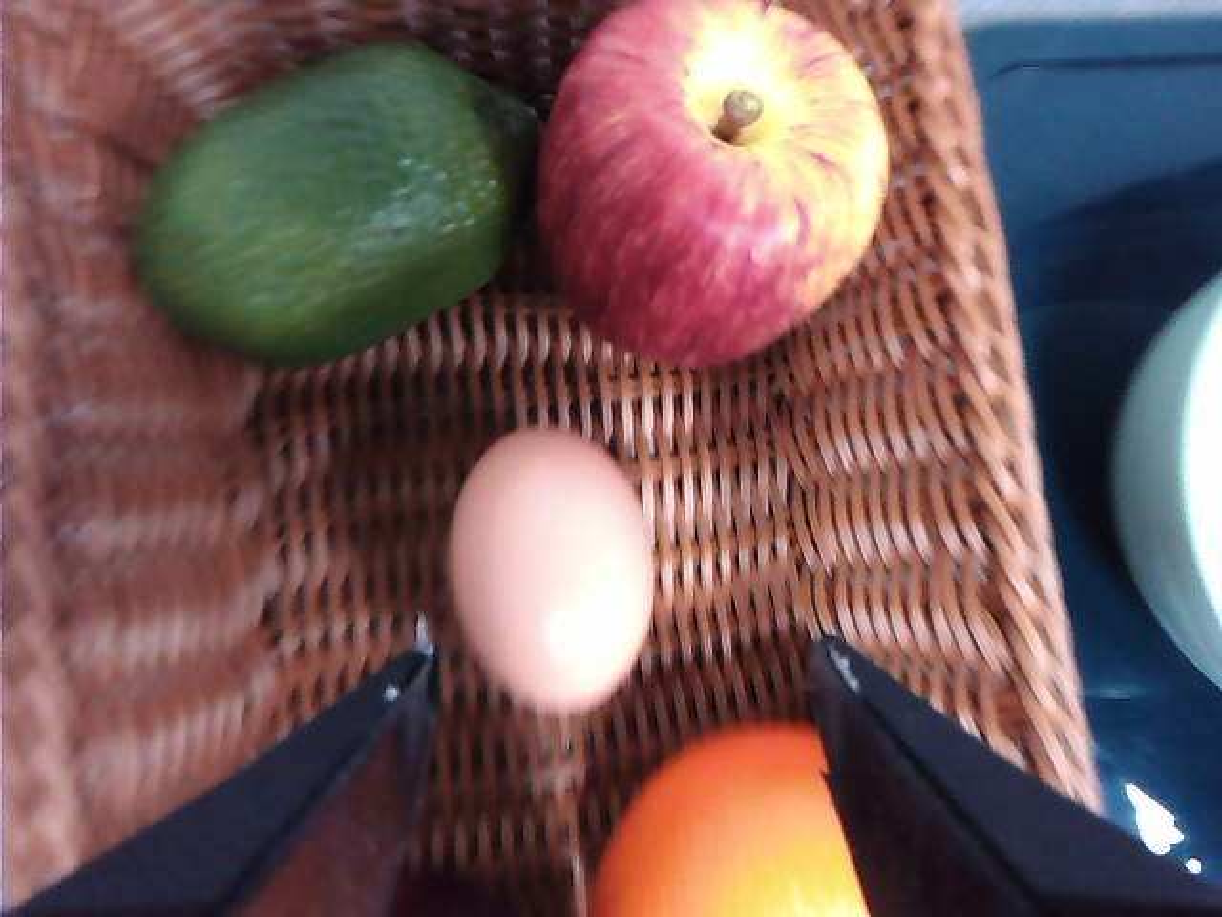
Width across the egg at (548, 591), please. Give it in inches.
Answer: To fit around the egg at (548, 591), the fingers should spread 1.7 inches.
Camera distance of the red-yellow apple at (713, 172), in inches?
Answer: Measured from the camera, the red-yellow apple at (713, 172) is 6.1 inches away.
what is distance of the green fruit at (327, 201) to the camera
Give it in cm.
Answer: In camera coordinates, the green fruit at (327, 201) has a depth of 15.9 centimetres.
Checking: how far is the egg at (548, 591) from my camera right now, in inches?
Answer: The distance between the lens and the egg at (548, 591) is 6.9 inches.
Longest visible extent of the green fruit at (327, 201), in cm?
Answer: The estimate for the length of the green fruit at (327, 201) is 8.5 centimetres.
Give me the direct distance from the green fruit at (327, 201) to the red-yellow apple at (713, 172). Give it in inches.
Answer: The estimated distance from the red-yellow apple at (713, 172) to the green fruit at (327, 201) is 2.8 inches.
